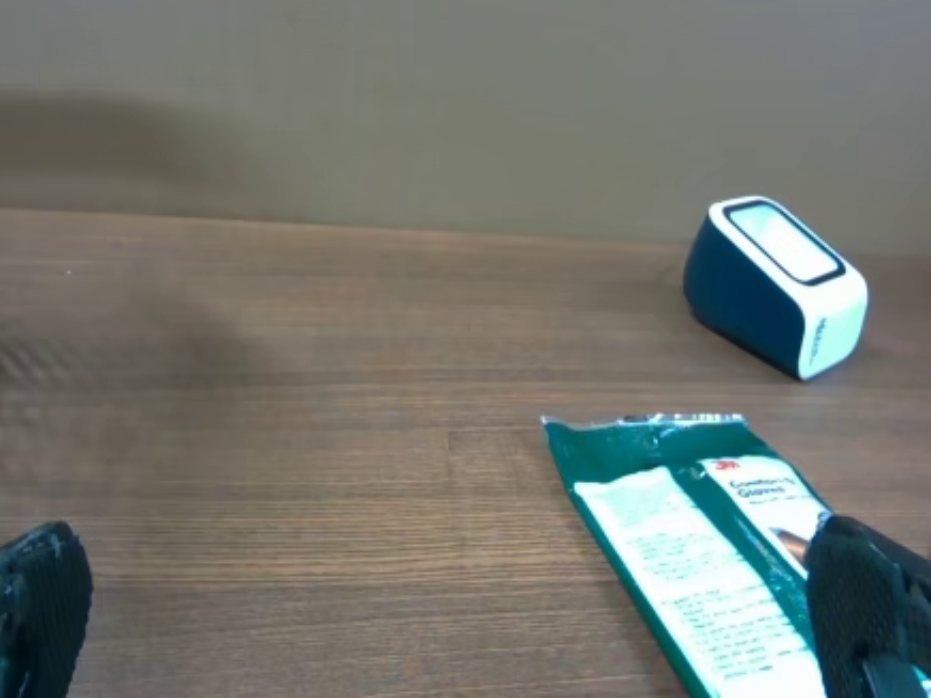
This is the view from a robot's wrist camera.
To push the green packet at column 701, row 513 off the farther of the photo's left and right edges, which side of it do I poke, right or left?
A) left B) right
B
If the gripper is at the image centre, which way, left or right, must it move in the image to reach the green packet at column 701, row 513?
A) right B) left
A
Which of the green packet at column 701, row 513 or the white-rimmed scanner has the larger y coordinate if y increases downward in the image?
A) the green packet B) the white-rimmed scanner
A
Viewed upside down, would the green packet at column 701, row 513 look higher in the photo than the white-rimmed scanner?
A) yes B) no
A
